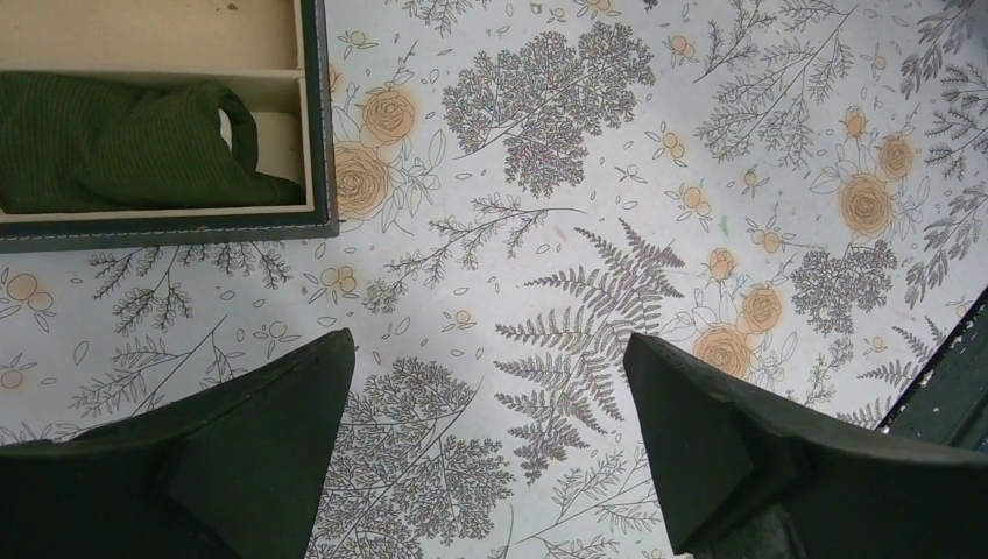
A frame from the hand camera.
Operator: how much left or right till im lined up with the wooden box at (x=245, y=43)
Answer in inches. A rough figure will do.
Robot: left: 5 inches
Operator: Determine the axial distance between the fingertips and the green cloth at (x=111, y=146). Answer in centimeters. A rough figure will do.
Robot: about 8 centimeters
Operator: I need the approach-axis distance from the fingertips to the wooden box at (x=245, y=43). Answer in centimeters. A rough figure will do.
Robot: about 17 centimeters
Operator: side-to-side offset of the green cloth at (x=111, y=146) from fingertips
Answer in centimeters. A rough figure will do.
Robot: left: 14 centimeters
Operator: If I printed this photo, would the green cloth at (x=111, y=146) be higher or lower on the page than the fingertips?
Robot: higher
